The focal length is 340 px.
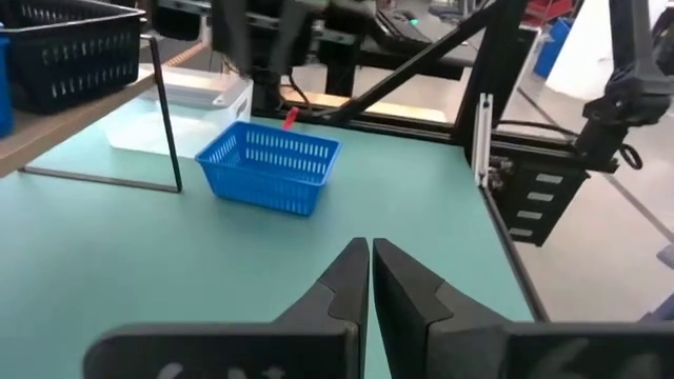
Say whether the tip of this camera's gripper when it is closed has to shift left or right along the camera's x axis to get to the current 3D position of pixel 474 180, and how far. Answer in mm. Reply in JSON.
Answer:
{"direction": "right", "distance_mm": 197}

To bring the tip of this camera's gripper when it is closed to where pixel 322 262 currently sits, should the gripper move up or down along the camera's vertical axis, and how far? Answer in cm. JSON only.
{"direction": "down", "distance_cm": 5.4}

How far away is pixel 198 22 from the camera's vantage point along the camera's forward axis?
0.285 m

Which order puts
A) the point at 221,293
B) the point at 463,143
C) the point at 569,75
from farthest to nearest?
the point at 569,75
the point at 463,143
the point at 221,293

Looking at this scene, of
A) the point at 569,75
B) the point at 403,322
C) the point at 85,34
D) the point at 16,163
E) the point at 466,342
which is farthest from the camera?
the point at 569,75

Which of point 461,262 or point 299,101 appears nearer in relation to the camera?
point 461,262

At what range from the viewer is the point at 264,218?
1.314 ft

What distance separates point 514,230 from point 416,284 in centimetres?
70.6

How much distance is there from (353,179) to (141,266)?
0.278 meters

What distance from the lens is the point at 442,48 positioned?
0.525m

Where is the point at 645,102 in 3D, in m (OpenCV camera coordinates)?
(0.474, -0.140, 0.525)

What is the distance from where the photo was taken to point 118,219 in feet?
1.212

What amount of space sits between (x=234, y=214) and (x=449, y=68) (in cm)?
73.7

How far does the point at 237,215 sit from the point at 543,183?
1.794 feet

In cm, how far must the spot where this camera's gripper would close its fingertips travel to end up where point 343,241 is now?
27.9

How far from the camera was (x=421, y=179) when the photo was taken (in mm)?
508

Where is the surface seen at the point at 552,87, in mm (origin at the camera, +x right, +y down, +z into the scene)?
(2471, -1220, 3932)

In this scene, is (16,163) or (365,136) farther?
(365,136)

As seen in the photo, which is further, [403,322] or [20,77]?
[20,77]

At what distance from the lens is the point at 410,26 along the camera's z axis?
3.401 feet

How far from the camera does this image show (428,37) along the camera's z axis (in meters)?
0.959

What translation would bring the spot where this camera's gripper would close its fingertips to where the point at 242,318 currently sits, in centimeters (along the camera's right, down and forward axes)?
(-9.5, 9.0, 18.6)

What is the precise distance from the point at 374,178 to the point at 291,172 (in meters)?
0.120

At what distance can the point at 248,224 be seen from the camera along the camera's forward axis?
38.8 centimetres

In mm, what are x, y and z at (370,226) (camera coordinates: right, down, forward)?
(36, 41, 411)

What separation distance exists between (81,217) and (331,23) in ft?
1.086

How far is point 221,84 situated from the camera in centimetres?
61.4
